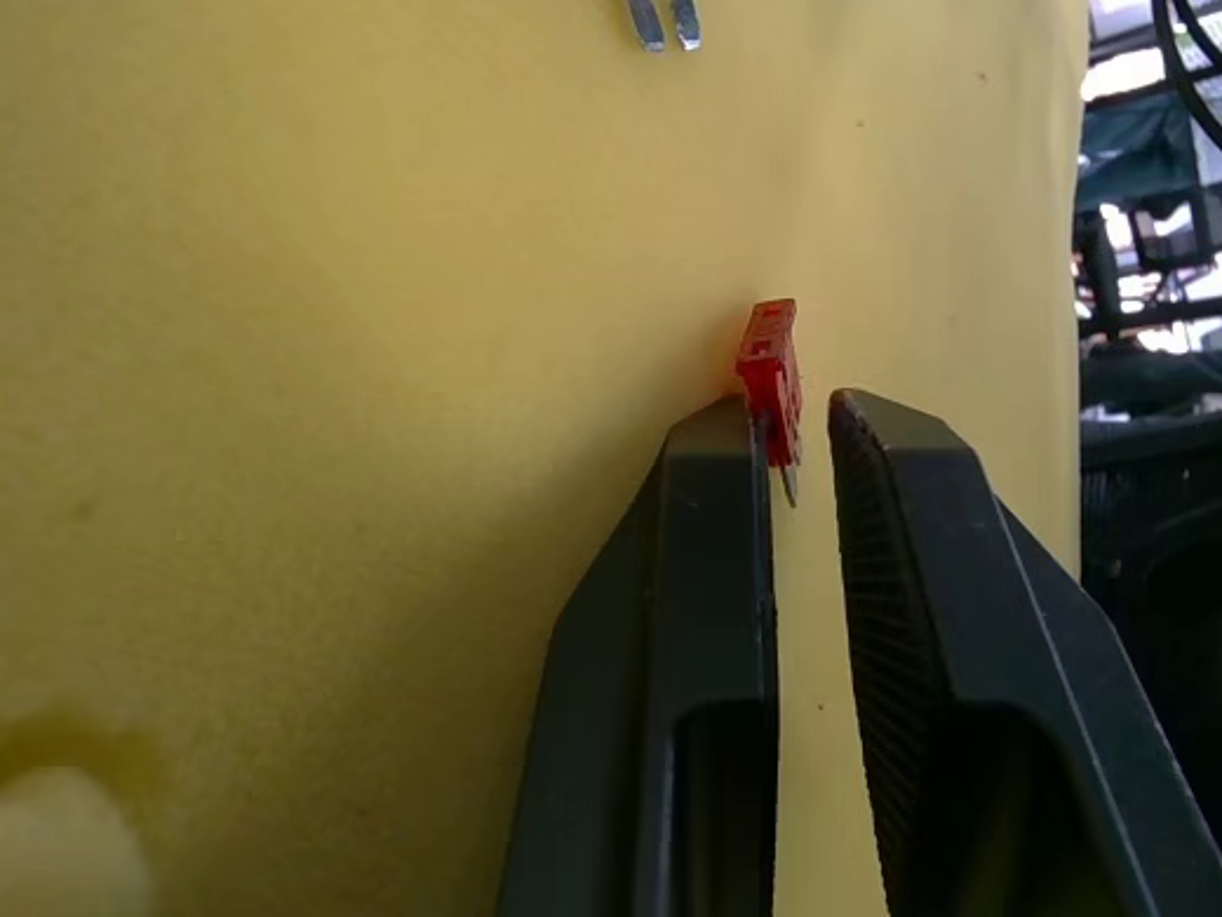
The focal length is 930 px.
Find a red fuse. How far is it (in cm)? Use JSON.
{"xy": [769, 365], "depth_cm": 10.0}
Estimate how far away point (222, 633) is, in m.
0.06
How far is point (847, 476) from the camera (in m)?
0.09
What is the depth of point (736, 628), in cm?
6.4
